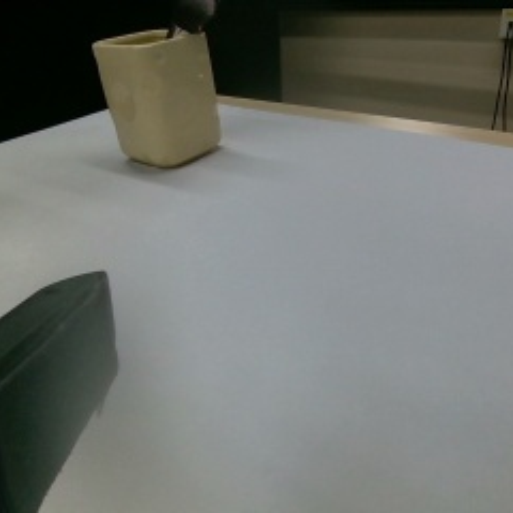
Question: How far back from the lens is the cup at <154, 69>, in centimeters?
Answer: Looking through the camera, the cup at <154, 69> is about 38.3 centimeters away.

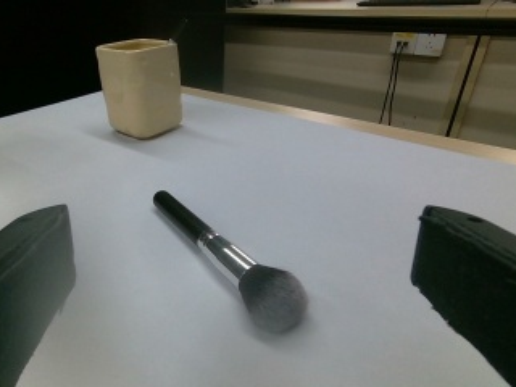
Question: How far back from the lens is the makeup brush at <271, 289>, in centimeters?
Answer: Looking through the camera, the makeup brush at <271, 289> is about 18.8 centimeters away.

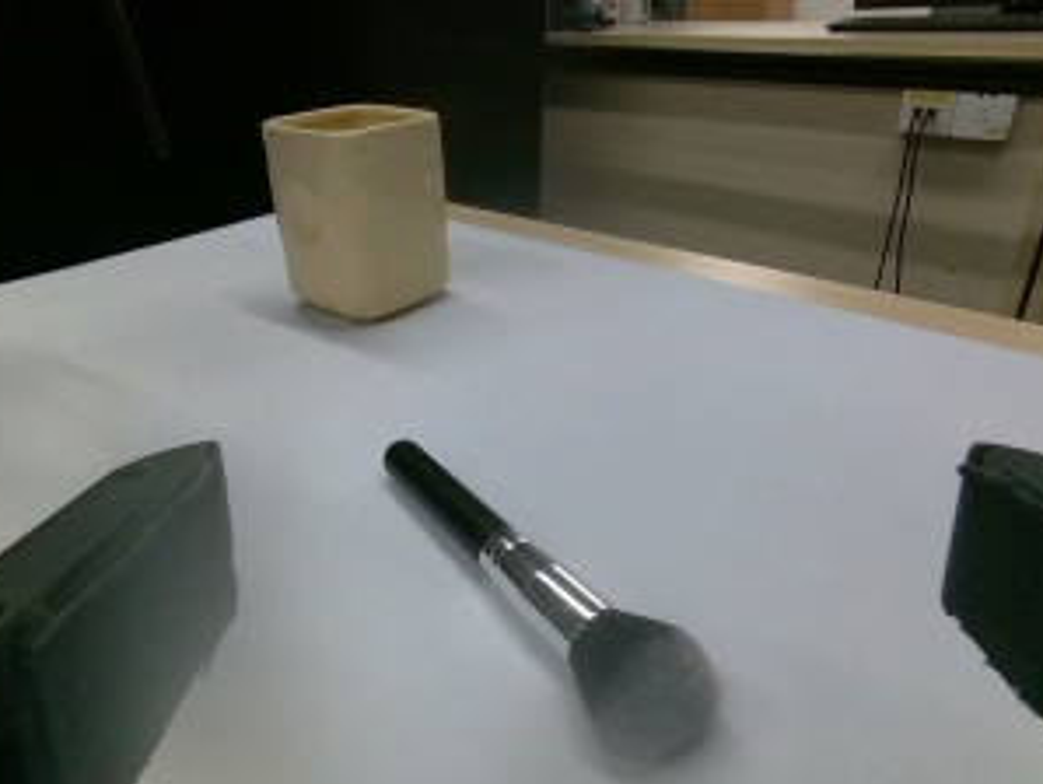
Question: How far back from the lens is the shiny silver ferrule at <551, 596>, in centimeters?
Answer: Looking through the camera, the shiny silver ferrule at <551, 596> is about 22.2 centimeters away.

